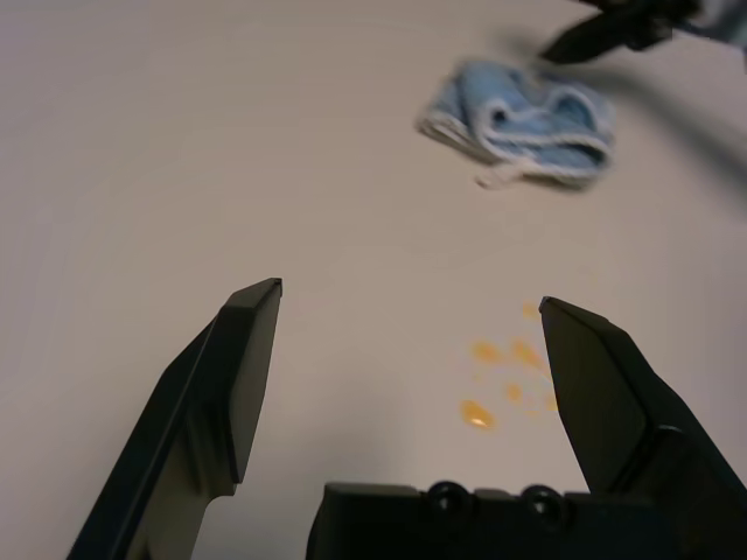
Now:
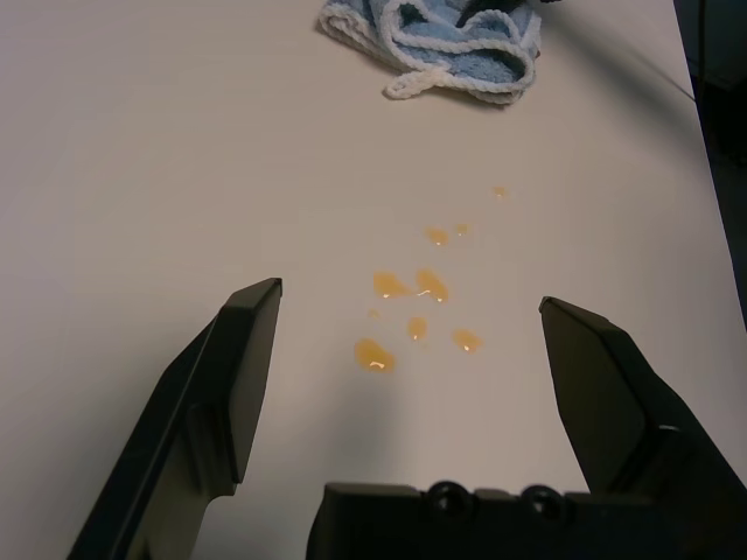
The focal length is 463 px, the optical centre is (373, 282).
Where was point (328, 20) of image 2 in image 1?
[431, 125]
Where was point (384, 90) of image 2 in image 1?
[476, 179]
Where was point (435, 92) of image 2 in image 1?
[525, 180]
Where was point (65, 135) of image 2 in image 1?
[231, 228]
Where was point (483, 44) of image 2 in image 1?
[567, 138]
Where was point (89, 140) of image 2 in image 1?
[247, 231]
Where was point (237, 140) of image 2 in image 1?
[358, 228]
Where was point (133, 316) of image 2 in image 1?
[282, 373]
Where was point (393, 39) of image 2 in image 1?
[486, 136]
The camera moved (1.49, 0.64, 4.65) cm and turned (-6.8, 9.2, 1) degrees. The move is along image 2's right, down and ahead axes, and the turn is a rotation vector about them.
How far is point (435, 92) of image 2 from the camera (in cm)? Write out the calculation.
In image 1: (525, 180)
Lens distortion: small
Without the rotation = (525, 180) rotated by (6.8, -9.2, -1) degrees = (447, 124)
Shift in y = 124 − 92 = 32 px
Pixels from centre = 124 − 282 = -158 px
Depth = (focal length × move down − pixels from centre × move ahead) / shift = (463 × 0.64 − (-158) × 4.65) / 32 = (296.32 − (-734.7)) / 32 = 1031.02 / 32 = 32.2 cm
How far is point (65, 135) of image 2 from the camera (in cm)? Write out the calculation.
In image 1: (231, 228)
Lens distortion: small
Without the rotation = (231, 228) rotated by (6.8, -9.2, -1) degrees = (139, 169)
Shift in x = 139 − 65 = 74 px
Pixels from centre = 139 − 373 = -234 px
Depth = (focal length × move right − pixels from centre × move ahead) / shift = (463 × 1.49 − (-234) × 4.65) / 74 = (689.87 − (-1088.1)) / 74 = 1777.97 / 74 = 24.0 cm
